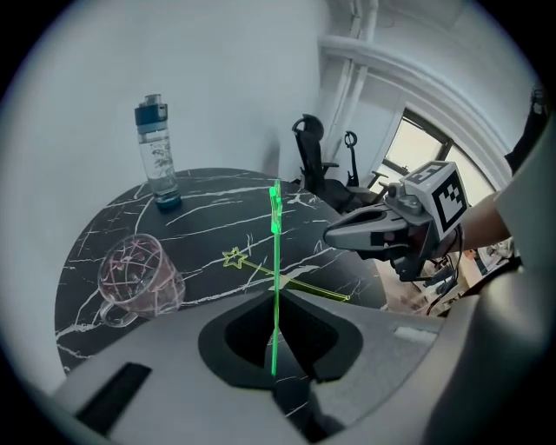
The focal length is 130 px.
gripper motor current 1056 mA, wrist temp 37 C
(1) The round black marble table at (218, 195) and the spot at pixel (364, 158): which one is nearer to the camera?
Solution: The round black marble table at (218, 195).
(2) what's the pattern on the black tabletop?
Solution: white marble-like veins
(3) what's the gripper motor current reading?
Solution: 1056 mA
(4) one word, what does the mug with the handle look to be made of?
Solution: glass
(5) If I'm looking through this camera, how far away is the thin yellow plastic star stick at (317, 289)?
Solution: 21.0 centimetres.
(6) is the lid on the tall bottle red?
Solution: no, it's blue
